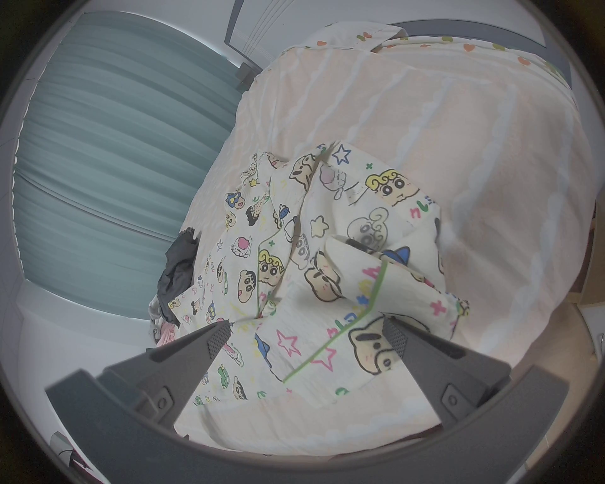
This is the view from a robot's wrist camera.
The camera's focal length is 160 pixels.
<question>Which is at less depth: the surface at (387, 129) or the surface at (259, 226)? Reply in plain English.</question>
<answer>The surface at (387, 129) is nearer the lens.</answer>
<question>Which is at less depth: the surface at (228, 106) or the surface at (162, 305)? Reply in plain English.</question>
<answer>The surface at (162, 305) is nearer the lens.</answer>
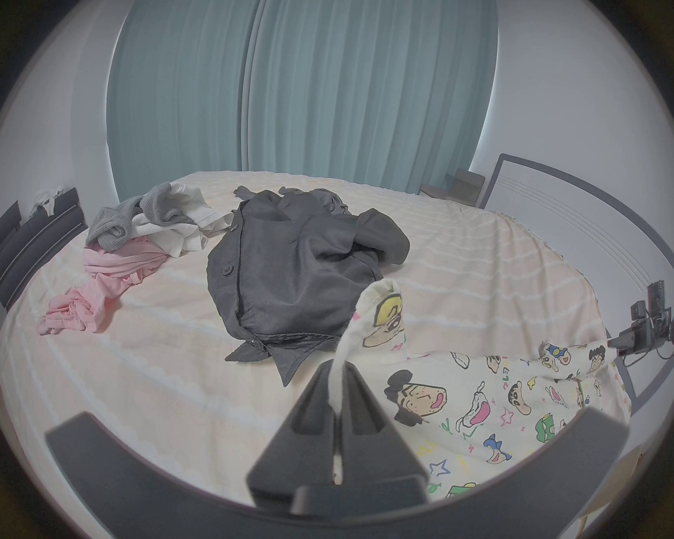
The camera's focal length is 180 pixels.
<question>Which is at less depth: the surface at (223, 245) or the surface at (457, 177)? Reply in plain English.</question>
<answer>The surface at (223, 245) is nearer the lens.</answer>
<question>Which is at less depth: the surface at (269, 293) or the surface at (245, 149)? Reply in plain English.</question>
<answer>The surface at (269, 293) is nearer the lens.</answer>
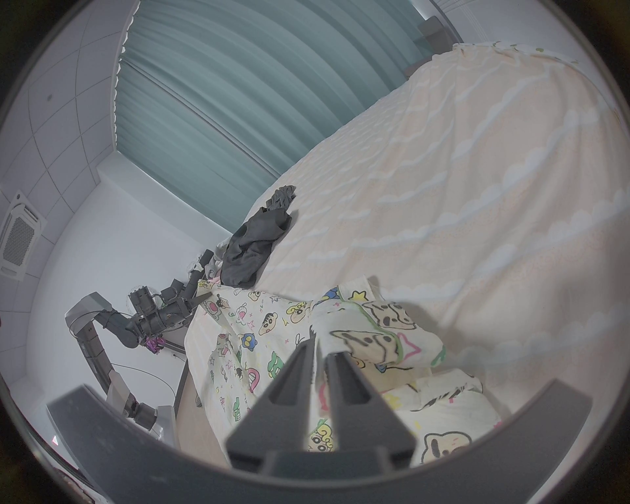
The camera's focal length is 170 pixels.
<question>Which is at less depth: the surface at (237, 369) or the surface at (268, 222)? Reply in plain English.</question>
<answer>The surface at (237, 369) is nearer the lens.</answer>
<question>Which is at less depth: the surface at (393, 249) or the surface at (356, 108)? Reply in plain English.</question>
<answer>The surface at (393, 249) is nearer the lens.</answer>
